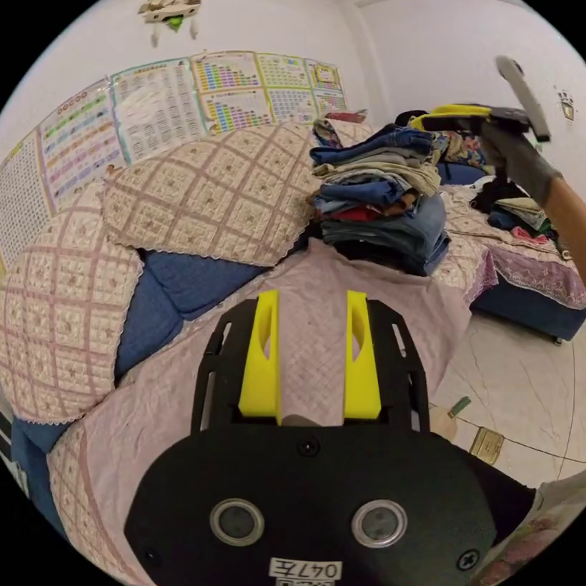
[request] What's the camera depth reading for the point at (296, 228)? No need to be exact.
[reply] Depth: 85 centimetres.
[request] Tell me the distance from the camera to the point at (473, 379). No need to be exact.
[reply] That's 76 centimetres.
[request] The point at (464, 205) is how far from the camera? No need to be exact.
[reply] Somewhere near 98 centimetres.
[request] Range to the point at (432, 177)? No need to be exact.
[reply] Approximately 46 centimetres.
[request] Estimate the distance that separates the point at (432, 177) and the point at (296, 228). No need to be exact.
[reply] Roughly 57 centimetres.
